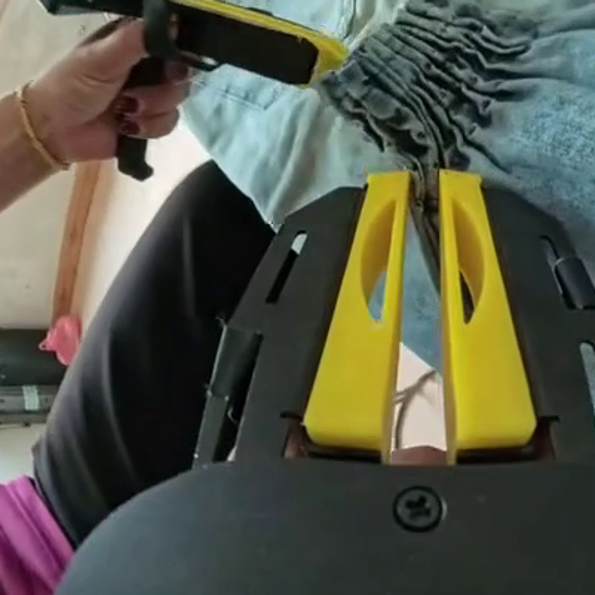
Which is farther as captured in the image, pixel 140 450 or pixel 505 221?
pixel 140 450

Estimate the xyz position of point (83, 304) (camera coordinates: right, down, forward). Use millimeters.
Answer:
(-1751, 135, 3319)

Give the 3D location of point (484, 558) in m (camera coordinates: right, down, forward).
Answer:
(0.020, 0.034, 0.045)

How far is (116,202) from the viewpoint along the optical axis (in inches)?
105.89

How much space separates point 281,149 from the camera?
306 mm

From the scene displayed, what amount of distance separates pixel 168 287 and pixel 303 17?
265 mm

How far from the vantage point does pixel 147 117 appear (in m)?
0.230

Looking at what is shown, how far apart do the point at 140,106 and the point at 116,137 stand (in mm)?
30

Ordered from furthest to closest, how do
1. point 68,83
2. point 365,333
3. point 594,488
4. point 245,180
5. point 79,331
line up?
point 79,331 → point 245,180 → point 68,83 → point 365,333 → point 594,488

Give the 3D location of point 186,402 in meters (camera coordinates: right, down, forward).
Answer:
(-0.096, 0.090, 0.357)

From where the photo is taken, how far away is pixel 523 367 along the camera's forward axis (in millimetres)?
66

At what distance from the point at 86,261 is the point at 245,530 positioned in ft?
11.938

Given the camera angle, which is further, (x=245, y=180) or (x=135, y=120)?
(x=245, y=180)

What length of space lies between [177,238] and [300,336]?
0.328 meters

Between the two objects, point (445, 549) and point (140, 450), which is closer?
point (445, 549)

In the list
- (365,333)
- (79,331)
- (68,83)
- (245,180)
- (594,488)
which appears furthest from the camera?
(79,331)

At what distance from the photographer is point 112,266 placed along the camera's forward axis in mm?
2703

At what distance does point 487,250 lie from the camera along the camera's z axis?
8.4 centimetres

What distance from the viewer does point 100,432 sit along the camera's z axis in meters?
0.354

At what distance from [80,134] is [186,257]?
160 millimetres

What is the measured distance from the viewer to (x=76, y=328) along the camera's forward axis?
3.370 meters

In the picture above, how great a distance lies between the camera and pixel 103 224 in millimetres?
2914

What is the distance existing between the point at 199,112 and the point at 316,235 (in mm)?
369
